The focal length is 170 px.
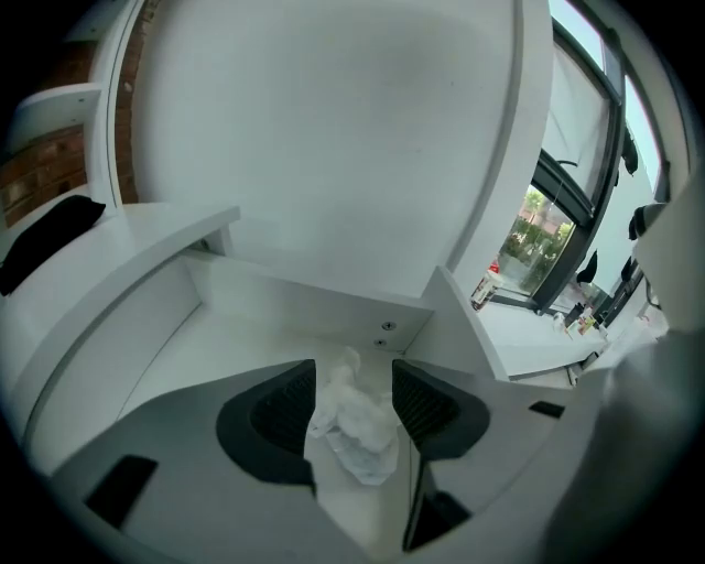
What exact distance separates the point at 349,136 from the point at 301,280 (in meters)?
0.270

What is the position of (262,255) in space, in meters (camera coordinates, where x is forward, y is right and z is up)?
(0.389, -0.234, 0.064)

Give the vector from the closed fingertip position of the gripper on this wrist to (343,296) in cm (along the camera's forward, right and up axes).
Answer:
(3.8, -1.8, 3.8)

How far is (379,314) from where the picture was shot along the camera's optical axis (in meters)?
0.157

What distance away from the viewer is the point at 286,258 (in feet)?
1.283

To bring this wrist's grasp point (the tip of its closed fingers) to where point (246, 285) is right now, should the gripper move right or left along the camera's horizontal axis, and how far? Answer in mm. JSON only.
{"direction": "left", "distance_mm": 120}

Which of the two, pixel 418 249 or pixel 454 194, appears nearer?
pixel 454 194

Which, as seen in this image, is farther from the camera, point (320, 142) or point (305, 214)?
point (305, 214)

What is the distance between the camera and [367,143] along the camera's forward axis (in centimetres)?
24.3

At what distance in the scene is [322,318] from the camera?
168 mm

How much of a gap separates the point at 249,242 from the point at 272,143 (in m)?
0.234

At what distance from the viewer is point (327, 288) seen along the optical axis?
146mm

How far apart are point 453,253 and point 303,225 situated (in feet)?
1.135

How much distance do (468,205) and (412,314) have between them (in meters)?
0.293

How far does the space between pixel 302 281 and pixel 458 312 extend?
0.437ft

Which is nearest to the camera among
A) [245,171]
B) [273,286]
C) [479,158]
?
[273,286]

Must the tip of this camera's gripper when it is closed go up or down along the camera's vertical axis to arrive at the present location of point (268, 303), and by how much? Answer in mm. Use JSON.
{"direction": "up", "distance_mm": 28}

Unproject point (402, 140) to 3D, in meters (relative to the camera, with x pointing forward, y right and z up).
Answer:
(0.235, 0.083, 0.245)

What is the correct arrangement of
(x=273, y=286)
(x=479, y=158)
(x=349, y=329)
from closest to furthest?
(x=273, y=286) < (x=349, y=329) < (x=479, y=158)

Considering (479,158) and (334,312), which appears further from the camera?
(479,158)

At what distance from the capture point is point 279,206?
0.317m

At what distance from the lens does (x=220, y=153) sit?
0.243 meters

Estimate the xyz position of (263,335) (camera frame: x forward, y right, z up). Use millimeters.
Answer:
(176, -107, -65)

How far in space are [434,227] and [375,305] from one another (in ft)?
0.871

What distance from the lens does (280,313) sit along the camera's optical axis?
0.171 m

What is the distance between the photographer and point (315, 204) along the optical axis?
0.313 meters

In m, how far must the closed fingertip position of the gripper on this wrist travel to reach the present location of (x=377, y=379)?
0.079
